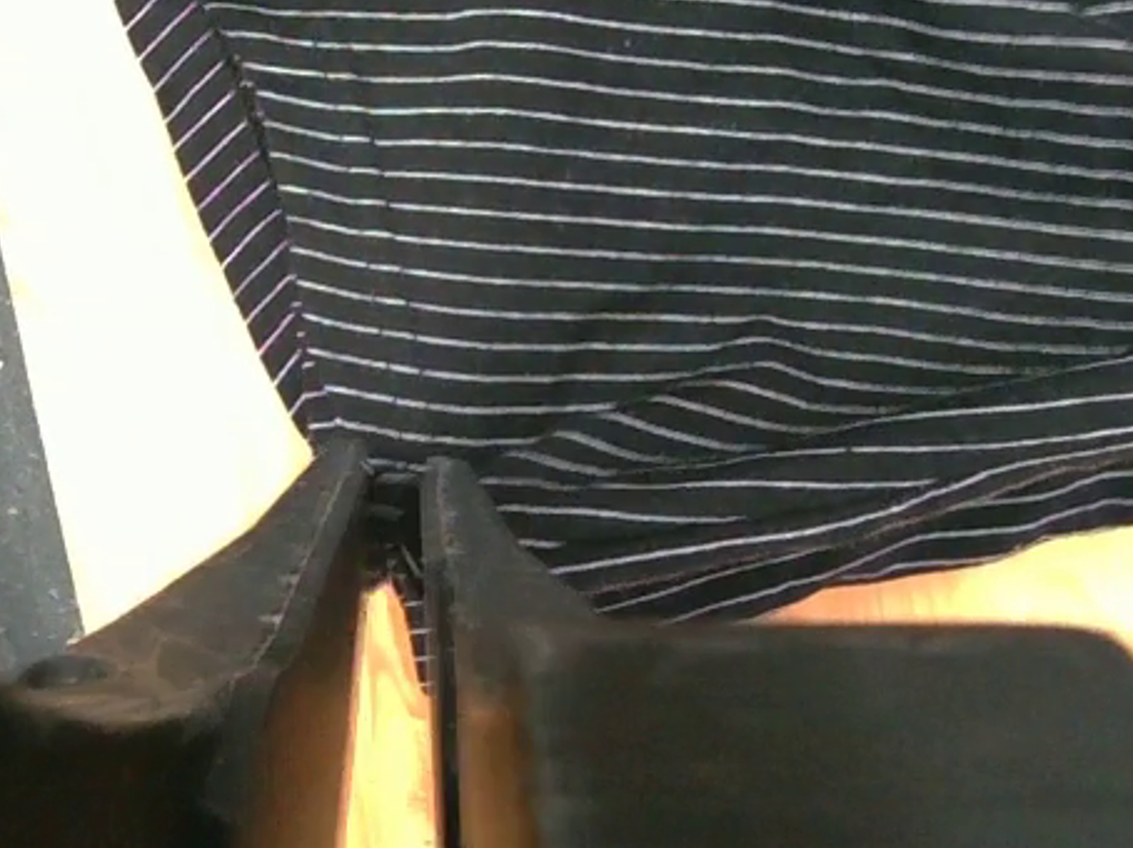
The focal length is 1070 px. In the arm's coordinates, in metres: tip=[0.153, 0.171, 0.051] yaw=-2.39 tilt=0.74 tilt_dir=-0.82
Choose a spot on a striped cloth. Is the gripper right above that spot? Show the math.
Striped cloth: pixel (839, 133)
Spot straight below the gripper: (402, 429)
Offset right in the picture ~ 0.071 m
Offset up in the picture ~ 0.048 m
Picture right, in the arm's axes = (cos(yaw), sin(yaw)) = (cos(-2.39), sin(-2.39)) = (-0.731, -0.683)
Picture up, in the arm's axes = (-sin(yaw), cos(yaw)) = (0.683, -0.731)
Move = offset right * picture right + offset up * picture up = 0.071 * (-0.731, -0.683) + 0.048 * (0.683, -0.731) = (-0.019, -0.084) m
Goal = tip + move = (0.153, 0.171) + (-0.019, -0.084) = (0.134, 0.087) m
Length of the move = sqrt((-0.019)**2 + (-0.084)**2) = 0.086 m
Lined up (within 0.02 m)? 0.086 >= 0.02, so no
